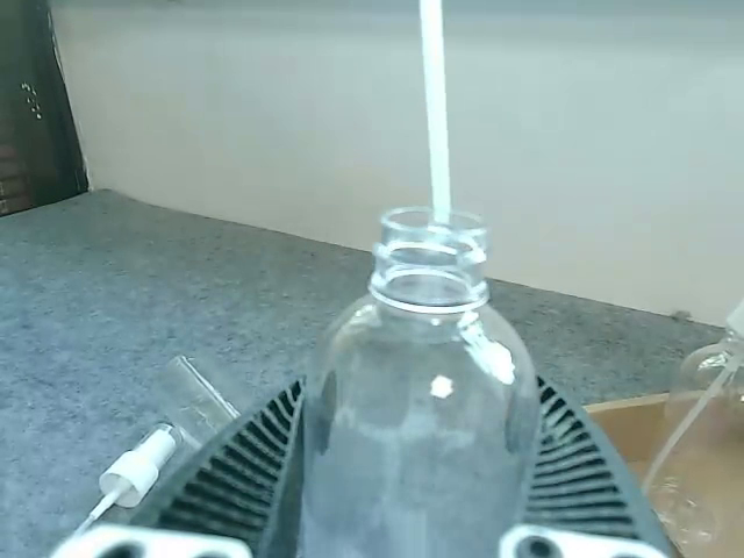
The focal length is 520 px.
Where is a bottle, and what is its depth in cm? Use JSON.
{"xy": [422, 415], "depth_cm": 9.3}
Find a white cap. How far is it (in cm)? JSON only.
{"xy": [133, 473], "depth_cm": 26.1}
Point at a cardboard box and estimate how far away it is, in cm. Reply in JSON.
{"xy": [631, 423], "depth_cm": 27.7}
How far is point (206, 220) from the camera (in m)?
0.634
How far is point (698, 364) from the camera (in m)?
0.226
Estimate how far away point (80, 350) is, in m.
0.387
